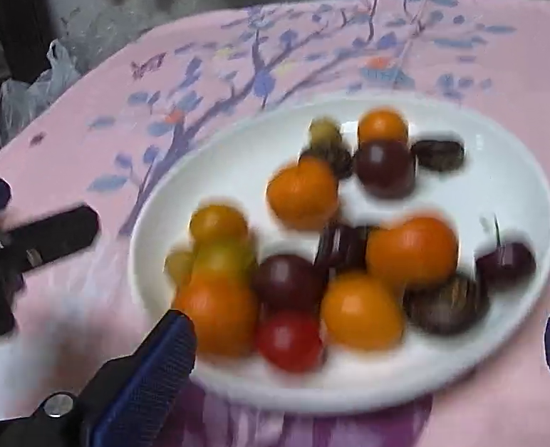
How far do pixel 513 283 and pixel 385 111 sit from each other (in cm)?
16.3

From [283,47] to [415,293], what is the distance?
423 millimetres

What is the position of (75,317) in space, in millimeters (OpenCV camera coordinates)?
(-144, 67, 284)

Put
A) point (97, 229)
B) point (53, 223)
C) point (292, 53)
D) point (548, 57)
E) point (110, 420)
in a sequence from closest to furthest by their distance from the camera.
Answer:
point (110, 420), point (53, 223), point (97, 229), point (548, 57), point (292, 53)

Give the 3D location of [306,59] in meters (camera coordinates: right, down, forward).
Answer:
(0.032, -0.188, 0.482)

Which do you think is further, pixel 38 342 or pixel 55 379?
pixel 38 342

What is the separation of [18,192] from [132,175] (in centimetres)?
16.4

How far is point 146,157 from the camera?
16.25 inches

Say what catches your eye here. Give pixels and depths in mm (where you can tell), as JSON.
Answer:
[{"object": "stem", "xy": [497, 234]}, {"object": "white oval plate", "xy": [519, 161], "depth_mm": 242}, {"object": "red tomato", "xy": [289, 339], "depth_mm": 192}]

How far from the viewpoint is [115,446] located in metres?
0.074

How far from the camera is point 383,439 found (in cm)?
17.7

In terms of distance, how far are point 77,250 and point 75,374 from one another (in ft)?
0.432

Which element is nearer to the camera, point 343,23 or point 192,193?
point 192,193

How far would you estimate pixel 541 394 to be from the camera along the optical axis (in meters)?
0.164

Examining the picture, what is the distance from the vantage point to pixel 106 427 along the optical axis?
73 mm

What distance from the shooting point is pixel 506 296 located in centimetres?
19.1

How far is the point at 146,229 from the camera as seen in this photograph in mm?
280

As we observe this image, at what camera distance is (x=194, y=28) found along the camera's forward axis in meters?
0.667
